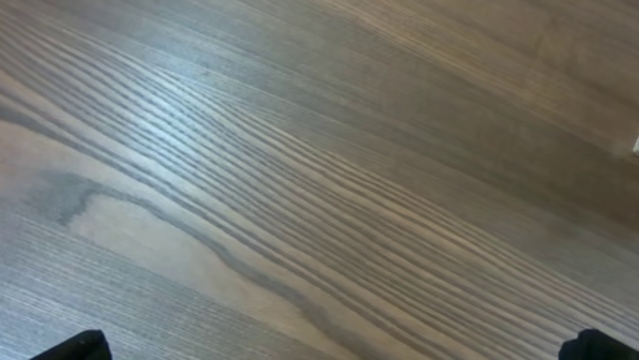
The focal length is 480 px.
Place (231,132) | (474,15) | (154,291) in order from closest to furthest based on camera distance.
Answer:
1. (154,291)
2. (231,132)
3. (474,15)

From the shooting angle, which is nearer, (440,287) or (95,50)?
(440,287)

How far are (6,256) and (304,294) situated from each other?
237 mm

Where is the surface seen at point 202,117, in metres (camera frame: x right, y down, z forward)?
(-0.099, -0.053, 0.412)

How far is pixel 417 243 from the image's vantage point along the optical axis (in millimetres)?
399

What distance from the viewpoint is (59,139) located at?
40.3 centimetres

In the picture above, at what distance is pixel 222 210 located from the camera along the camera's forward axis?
1.305 ft

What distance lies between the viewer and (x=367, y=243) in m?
0.397

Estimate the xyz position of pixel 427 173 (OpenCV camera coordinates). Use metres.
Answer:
(0.095, -0.006, 0.411)

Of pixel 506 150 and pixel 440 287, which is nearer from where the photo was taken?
pixel 440 287

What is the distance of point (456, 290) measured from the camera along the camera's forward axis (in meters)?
0.392

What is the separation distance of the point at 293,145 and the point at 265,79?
6.4 centimetres

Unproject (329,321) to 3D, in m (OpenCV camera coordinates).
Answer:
(0.009, 0.115, 0.384)

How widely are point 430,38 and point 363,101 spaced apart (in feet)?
0.294

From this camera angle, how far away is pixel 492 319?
0.389 m

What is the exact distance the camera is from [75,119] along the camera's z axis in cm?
40.7

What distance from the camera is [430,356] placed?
1.250 feet

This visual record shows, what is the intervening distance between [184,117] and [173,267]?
125 mm

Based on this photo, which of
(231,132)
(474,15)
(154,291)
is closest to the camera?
(154,291)

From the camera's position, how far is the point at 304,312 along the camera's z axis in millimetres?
385

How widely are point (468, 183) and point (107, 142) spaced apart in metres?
0.309

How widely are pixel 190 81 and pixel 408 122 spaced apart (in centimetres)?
19.3
